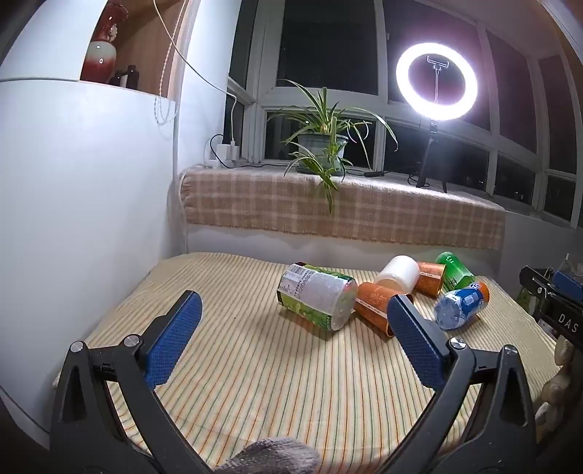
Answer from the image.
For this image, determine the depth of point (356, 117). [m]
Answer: 1.114
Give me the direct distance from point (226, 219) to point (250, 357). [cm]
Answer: 36.4
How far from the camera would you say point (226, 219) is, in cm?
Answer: 54.1
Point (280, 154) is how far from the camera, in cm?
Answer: 126.3
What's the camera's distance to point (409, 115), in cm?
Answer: 104.6
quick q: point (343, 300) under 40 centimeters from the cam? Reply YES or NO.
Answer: YES.
